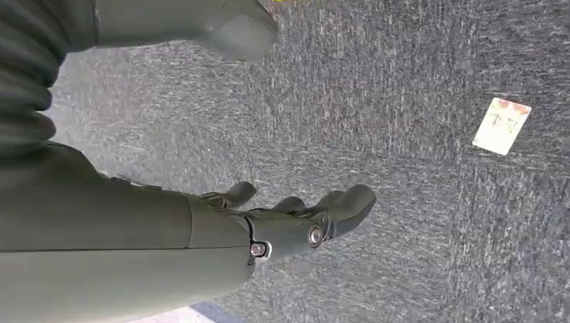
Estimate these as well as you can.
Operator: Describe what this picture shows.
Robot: A dark robotic hand reaches in from the left over a grey speckled carpet, with a small pale card with red marks lying on the right.
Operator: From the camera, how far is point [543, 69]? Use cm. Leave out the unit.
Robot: 47.8
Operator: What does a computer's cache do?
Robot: It keeps recently or often used data close at hand so it can be reached faster.
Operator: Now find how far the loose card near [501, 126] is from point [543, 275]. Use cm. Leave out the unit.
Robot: 28.5
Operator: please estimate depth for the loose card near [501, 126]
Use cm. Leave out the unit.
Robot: 53.1
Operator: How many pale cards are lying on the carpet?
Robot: Just one.
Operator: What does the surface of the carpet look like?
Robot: It is grey and flecked with lighter and darker streaks.
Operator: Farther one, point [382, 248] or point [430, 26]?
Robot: point [382, 248]
